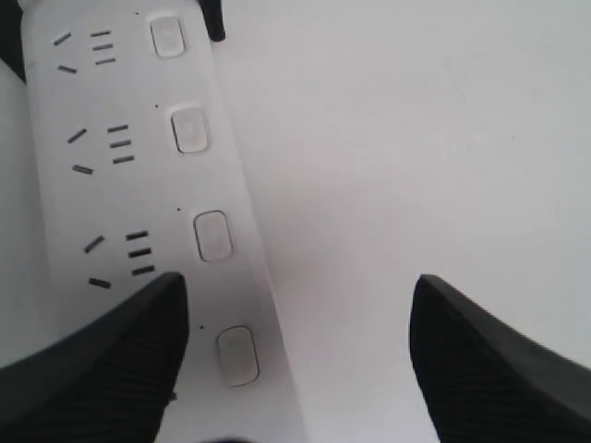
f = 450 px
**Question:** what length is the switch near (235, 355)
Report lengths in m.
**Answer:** 0.02 m

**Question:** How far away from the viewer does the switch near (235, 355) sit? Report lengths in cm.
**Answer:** 15 cm

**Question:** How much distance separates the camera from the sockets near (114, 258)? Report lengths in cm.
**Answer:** 15 cm

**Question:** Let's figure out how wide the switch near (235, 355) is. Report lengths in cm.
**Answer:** 1 cm

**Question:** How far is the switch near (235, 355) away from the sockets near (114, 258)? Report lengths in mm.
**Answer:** 52 mm

